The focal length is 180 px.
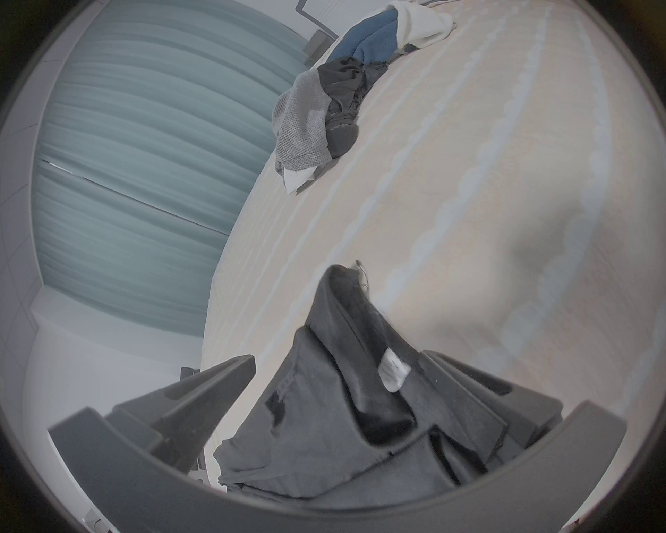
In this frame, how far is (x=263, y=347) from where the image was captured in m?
0.249

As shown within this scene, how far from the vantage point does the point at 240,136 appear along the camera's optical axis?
41.28 inches

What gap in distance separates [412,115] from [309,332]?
254mm

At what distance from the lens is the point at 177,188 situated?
1055 mm

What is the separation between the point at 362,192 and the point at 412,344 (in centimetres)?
15.1

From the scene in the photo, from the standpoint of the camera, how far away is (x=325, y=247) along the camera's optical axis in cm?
20.2

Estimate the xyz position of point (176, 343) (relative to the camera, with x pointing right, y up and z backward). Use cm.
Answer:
(-199.7, -96.7, -173.0)

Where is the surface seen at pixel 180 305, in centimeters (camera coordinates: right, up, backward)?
(-173.4, -43.3, -164.1)

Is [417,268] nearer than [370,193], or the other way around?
[417,268]

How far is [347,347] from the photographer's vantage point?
4.42 inches

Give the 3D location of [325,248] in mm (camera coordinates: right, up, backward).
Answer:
(-7, 21, -200)

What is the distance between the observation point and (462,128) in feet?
0.348

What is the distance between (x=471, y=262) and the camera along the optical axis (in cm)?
8.8

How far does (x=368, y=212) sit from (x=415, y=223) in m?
0.052

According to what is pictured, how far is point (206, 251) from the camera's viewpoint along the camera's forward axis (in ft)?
4.775

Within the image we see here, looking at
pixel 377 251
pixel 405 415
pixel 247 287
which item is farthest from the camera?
pixel 247 287

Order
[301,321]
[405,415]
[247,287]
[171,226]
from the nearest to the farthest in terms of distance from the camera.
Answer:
[405,415] < [301,321] < [247,287] < [171,226]

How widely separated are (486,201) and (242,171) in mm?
1546

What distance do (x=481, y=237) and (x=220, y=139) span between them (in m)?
1.574

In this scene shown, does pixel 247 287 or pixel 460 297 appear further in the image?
pixel 247 287

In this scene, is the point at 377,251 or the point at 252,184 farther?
the point at 252,184

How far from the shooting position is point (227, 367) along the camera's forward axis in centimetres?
7.0

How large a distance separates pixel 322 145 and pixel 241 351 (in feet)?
1.287
